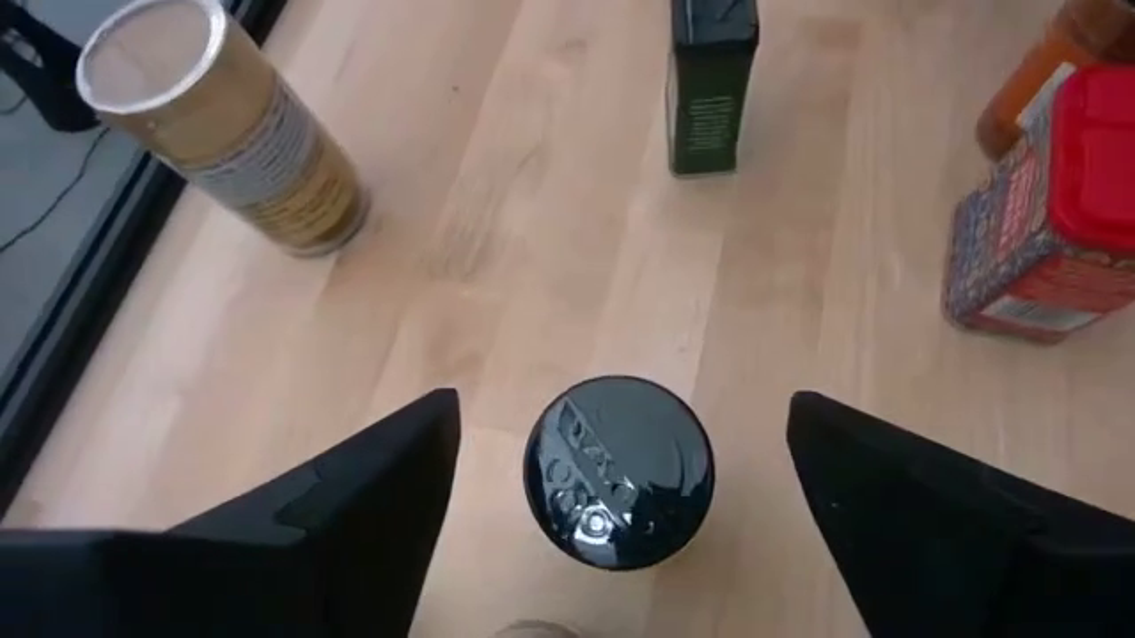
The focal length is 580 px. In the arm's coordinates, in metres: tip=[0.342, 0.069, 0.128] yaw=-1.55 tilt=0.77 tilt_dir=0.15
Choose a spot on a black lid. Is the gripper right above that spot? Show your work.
Black lid: pixel (616, 454)
Spot straight below the gripper: (629, 446)
Error right in the picture ≈ -0.003 m
Error up in the picture ≈ -0.001 m
Picture right, in the arm's axes = (cos(yaw), sin(yaw)) = (cos(-1.55), sin(-1.55)) = (0.021, -1.000)
Picture up, in the arm's axes = (-sin(yaw), cos(yaw)) = (1.000, 0.021)
Move = error right * picture right + error up * picture up = -0.003 * (0.021, -1.000) + (-0.001) * (1.000, 0.021) = (-0.001, 0.003) m
Target = tip + move = (0.342, 0.069) + (-0.001, 0.003) = (0.341, 0.072) m
Length of the move = sqrt((-0.001)^2 + 0.003^2) = 0.003 m
Lined up (within 0.02 m)? 0.003 < 0.02, so yes
